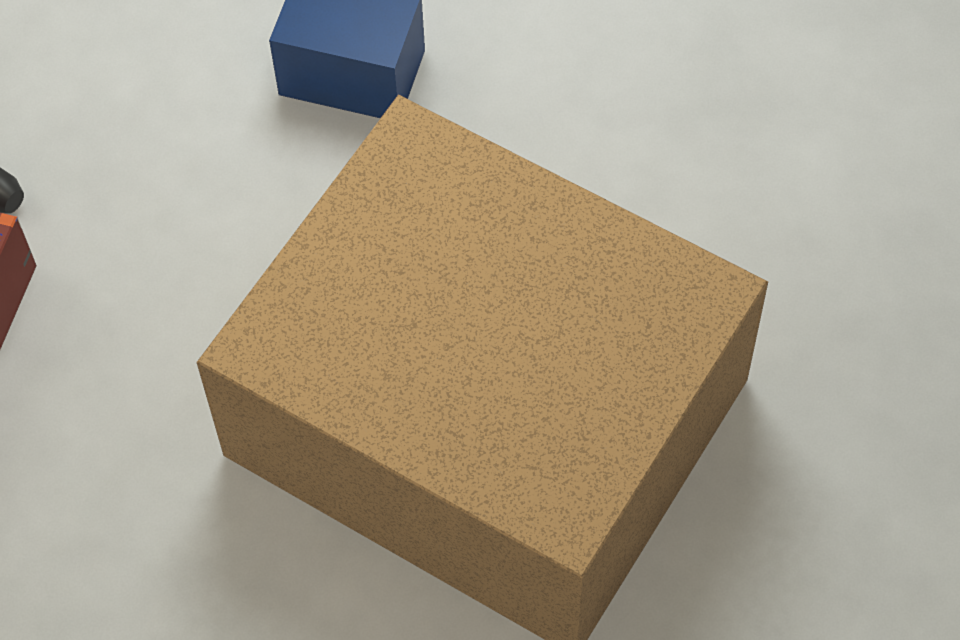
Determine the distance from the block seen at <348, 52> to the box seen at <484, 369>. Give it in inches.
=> Approximately 8 inches.
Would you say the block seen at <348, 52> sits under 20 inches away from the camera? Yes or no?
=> No.
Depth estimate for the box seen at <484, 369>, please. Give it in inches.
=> Approximately 32 inches.
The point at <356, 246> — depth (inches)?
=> Approximately 33 inches.
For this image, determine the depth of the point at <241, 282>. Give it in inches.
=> Approximately 37 inches.
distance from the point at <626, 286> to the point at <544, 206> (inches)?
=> Approximately 2 inches.
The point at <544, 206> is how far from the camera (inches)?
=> Approximately 34 inches.
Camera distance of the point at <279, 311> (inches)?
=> Approximately 33 inches.
